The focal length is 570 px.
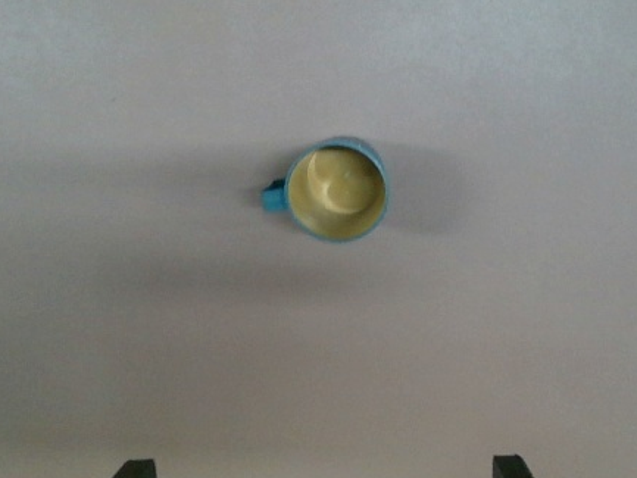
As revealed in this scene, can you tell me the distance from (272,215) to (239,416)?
230 mm

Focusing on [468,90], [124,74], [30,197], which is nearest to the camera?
[468,90]

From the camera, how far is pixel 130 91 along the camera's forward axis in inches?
21.62

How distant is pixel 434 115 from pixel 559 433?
364mm

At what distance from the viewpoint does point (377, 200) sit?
1.739ft

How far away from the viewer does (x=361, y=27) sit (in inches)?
20.07

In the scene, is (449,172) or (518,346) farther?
(518,346)

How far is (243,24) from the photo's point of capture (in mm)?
521

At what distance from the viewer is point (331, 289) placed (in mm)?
575

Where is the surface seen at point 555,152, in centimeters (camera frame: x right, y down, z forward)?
(22.1, -8.1, 51.5)

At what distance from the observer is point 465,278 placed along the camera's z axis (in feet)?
1.825

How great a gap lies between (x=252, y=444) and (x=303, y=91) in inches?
15.07

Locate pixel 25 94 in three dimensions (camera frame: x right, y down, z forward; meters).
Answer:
(-0.274, -0.135, 0.561)

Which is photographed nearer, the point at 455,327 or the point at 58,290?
the point at 455,327

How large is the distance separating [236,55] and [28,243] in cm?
28.7

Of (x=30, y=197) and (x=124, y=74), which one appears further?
(x=30, y=197)

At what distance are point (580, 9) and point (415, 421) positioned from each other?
1.421ft

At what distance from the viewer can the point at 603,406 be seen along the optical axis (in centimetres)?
57.3

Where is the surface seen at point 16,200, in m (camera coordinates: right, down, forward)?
(-0.298, -0.038, 0.590)

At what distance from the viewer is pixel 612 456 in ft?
1.924

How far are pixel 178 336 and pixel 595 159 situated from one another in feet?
1.479

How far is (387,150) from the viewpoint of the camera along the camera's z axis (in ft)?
1.754

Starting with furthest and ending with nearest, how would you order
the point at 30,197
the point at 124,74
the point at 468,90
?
the point at 30,197 → the point at 124,74 → the point at 468,90
